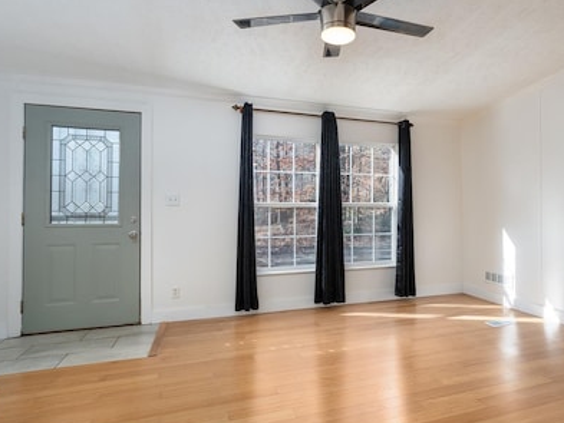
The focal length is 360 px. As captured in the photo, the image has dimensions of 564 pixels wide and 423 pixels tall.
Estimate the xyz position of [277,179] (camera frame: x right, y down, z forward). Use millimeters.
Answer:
(-1, -384, 4535)

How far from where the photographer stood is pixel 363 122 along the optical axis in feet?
15.4

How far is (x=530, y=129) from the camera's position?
3.61 metres

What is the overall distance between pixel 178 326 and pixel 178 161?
5.83 feet

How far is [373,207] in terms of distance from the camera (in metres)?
4.80

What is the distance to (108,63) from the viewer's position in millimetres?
3628

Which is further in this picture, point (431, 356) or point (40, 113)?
point (40, 113)

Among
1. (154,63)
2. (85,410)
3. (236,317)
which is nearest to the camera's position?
(85,410)

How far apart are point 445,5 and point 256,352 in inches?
119

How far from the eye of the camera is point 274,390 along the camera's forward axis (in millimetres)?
2356

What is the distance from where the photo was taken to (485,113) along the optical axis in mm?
4363

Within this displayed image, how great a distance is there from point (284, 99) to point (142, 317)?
2900mm

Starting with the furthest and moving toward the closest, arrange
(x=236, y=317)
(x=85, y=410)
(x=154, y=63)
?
(x=236, y=317), (x=154, y=63), (x=85, y=410)

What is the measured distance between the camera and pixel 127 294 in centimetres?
413

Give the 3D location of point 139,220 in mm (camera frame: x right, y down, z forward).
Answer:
(-1443, 101, 4176)

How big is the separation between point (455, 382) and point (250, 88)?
3437 mm

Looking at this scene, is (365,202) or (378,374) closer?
(378,374)

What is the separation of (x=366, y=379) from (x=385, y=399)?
0.97ft

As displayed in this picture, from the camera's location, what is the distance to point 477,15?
2.40 meters

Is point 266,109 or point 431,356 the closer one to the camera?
point 431,356

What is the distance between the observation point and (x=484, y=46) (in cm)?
282

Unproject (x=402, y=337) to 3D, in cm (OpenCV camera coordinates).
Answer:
(114, 118, 315)

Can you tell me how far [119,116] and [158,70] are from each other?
0.76 metres
